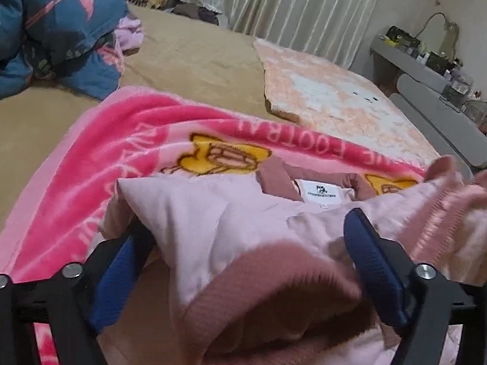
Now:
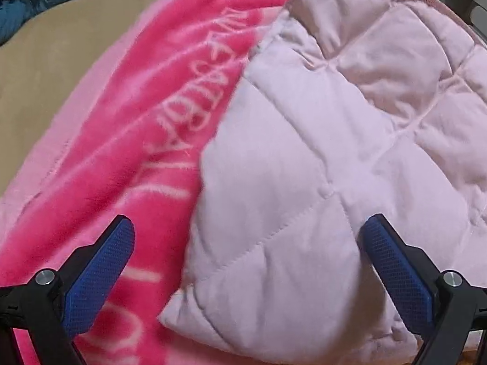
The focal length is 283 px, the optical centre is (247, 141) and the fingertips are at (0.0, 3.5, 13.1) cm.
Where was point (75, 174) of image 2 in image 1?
[27, 271]
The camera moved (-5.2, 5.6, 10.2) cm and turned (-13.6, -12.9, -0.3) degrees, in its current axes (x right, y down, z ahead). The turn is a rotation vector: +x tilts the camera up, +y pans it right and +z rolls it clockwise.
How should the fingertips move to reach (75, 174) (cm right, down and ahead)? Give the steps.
Same point in image 1: (27, 271)
Lens distortion: too large to triangulate
Estimated depth ≈ 18.2 cm
Right of the camera ≈ -12.8 cm
Down from the camera ≈ 2.5 cm
Offset = (right, down, depth) − fingertips = (-12.8, 2.5, 18.2) − (0.0, 3.5, 13.1) = (-12.8, -1.0, 5.1) cm
Is that point where the fingertips would close? no
